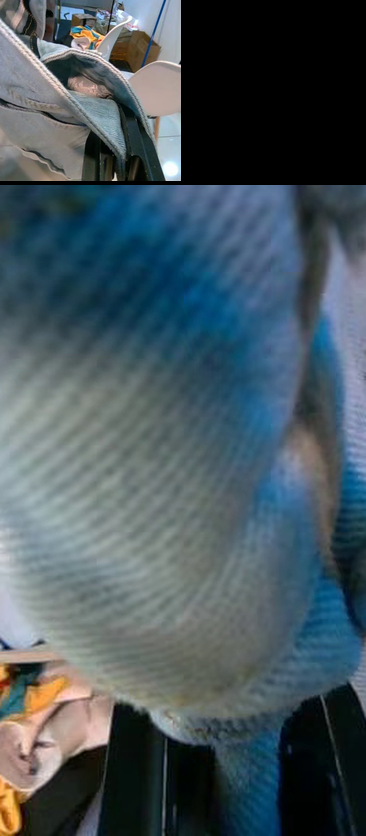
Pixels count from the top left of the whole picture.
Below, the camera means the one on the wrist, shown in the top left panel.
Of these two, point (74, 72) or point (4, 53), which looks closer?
point (4, 53)

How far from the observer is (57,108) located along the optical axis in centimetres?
8.6

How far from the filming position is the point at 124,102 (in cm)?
8.7

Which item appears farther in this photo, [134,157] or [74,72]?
[74,72]

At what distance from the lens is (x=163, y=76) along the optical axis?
19.58 inches

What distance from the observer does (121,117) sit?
0.08m

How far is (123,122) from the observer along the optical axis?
0.247ft

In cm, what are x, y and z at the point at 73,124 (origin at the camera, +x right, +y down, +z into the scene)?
(-1.1, 2.1, 9.7)

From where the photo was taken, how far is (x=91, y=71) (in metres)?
0.09

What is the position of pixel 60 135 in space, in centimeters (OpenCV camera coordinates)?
(-2.2, 3.3, 11.3)

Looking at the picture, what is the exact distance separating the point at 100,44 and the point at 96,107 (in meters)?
0.59

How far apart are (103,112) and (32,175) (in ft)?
2.99

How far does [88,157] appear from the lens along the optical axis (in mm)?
64

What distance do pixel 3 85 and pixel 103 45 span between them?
59.1 cm

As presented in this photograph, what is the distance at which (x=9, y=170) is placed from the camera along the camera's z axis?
0.82 metres

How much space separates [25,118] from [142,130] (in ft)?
0.29

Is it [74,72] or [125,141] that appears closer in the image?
[125,141]
